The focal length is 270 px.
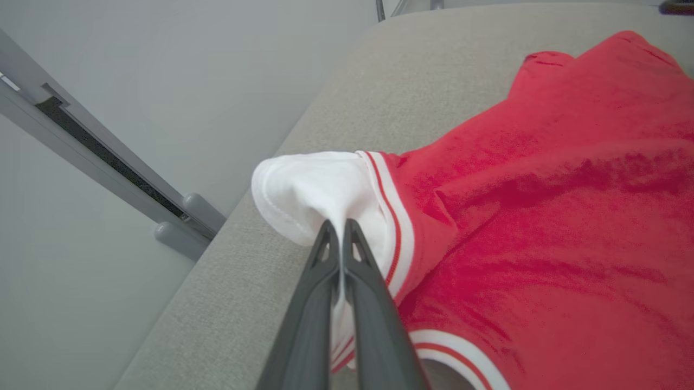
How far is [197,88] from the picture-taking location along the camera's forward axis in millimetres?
500

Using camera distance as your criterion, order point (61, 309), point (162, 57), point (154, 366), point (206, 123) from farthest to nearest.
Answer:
point (206, 123), point (162, 57), point (61, 309), point (154, 366)

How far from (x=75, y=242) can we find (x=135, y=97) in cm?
24.3

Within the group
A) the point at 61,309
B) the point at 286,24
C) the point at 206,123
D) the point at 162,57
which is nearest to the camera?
the point at 61,309

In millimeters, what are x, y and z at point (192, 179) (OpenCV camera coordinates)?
(-319, -53, 526)

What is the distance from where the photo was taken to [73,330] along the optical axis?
381 mm

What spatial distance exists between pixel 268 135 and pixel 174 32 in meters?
0.287

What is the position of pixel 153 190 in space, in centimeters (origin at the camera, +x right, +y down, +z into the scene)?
(-35.3, -2.6, 46.1)

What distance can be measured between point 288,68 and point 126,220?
1.678ft

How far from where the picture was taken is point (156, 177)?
0.461 meters

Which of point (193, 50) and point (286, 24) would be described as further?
point (286, 24)

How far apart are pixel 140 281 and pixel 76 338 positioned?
11.8 centimetres

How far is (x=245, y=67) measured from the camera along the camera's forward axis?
58.7cm

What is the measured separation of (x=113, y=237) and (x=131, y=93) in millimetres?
235

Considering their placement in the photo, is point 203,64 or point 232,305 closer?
point 232,305

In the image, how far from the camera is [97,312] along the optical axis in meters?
0.410

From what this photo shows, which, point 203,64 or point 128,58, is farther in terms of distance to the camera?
point 203,64

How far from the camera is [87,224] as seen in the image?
0.385 m

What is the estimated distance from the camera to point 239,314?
244 mm

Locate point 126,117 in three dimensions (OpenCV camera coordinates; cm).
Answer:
(-35.7, -13.9, 40.4)

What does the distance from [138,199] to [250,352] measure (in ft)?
1.264

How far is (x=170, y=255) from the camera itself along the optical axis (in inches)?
20.14

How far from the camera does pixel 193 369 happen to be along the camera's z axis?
0.223 metres
